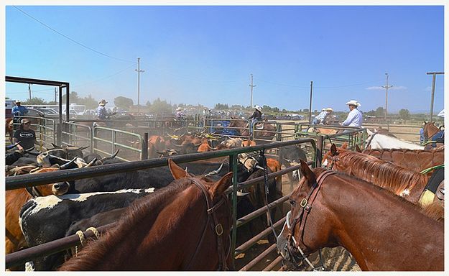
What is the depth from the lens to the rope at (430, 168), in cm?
284.8
